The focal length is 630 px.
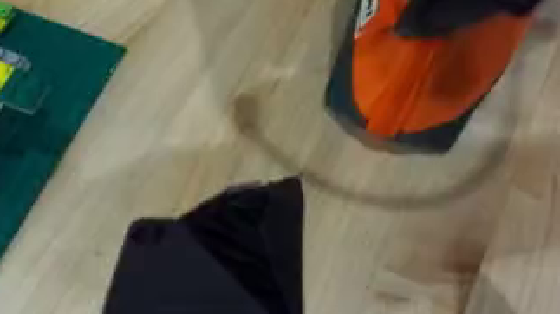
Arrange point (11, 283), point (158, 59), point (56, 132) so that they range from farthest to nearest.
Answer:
point (158, 59) → point (56, 132) → point (11, 283)

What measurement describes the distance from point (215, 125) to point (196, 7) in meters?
0.082

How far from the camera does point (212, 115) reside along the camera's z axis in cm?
35.6

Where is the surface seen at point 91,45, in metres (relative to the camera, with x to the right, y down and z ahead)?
(-0.109, -0.064, 0.369)

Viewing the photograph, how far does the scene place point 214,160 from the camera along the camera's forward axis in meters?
0.345

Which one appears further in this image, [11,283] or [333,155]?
[333,155]

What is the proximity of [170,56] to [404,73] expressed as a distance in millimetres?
145

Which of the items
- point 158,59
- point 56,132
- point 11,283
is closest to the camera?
point 11,283

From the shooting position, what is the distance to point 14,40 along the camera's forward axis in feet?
1.206

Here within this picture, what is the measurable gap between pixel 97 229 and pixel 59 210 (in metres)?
0.023

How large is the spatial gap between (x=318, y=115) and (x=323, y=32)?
0.058m

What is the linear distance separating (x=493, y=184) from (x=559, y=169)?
4.1cm

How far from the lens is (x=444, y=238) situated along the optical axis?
0.331 meters

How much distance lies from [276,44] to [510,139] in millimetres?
148

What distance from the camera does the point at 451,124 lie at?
1.104 ft

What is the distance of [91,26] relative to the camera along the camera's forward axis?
37.8cm

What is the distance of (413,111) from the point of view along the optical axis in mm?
307

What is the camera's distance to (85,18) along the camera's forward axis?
38.0 cm

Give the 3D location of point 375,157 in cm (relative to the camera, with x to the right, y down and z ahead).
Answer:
(5.3, 0.0, 34.9)

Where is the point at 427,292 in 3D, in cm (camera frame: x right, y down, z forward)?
(7.5, 6.9, 31.9)

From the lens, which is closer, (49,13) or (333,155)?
(333,155)

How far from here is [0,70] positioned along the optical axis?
0.283 m

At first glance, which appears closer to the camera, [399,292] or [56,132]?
[399,292]
